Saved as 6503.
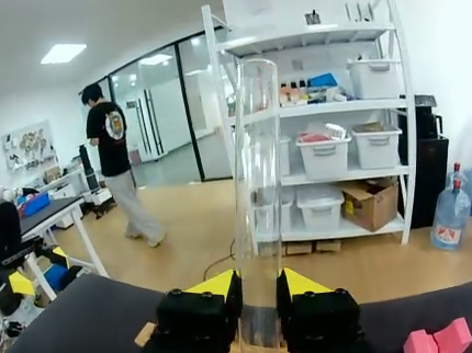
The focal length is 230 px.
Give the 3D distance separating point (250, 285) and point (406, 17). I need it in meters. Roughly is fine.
Looks like 2.1m.
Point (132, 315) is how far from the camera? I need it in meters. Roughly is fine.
0.3m or so.
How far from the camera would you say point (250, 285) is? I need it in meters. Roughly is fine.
It's roughly 0.1m from the lens.
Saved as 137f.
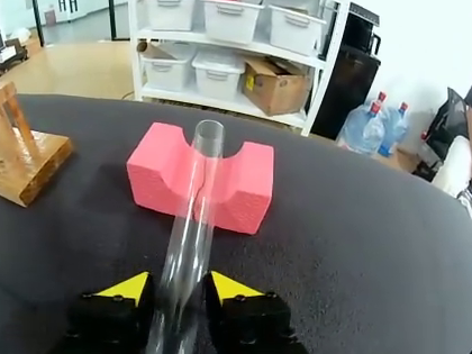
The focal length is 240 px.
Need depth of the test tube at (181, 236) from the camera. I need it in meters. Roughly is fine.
0.1m, roughly.
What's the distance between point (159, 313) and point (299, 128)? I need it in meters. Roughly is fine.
Straight line: 1.7m.
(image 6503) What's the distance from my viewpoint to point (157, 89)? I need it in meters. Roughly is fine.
About 3.6m.
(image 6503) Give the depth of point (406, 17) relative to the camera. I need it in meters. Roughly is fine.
It's roughly 1.1m from the lens.
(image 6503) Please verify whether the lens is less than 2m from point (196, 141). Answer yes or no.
no
